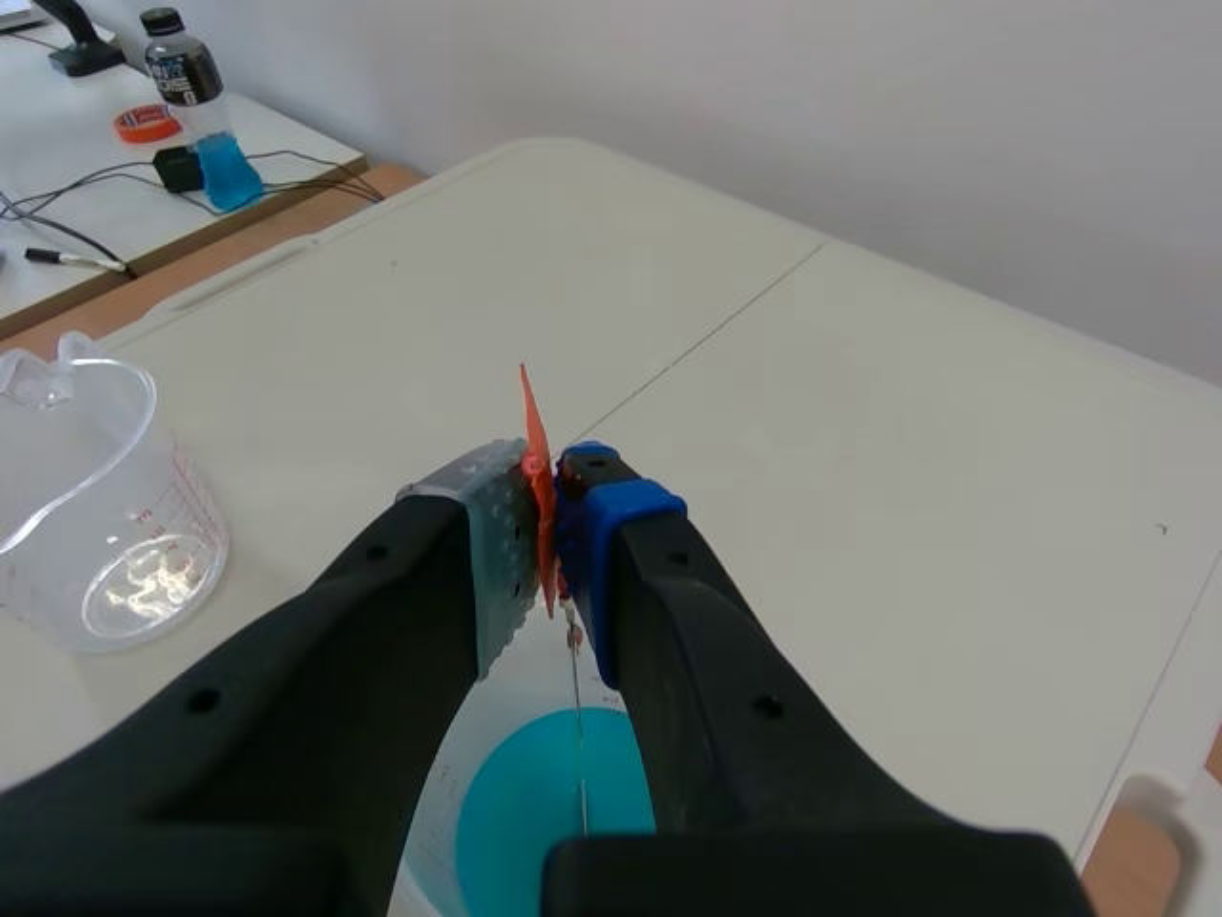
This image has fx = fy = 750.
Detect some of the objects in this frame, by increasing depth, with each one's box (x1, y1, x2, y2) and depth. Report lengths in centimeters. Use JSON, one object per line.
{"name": "cup with blue liquid", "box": [395, 608, 655, 917], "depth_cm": 23.9}
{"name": "clear plastic measuring cup", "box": [0, 332, 227, 651], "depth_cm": 25.5}
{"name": "clear plastic measuring cup", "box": [390, 606, 624, 917], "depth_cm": 29.0}
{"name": "black power adapter", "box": [153, 145, 204, 193], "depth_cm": 95.0}

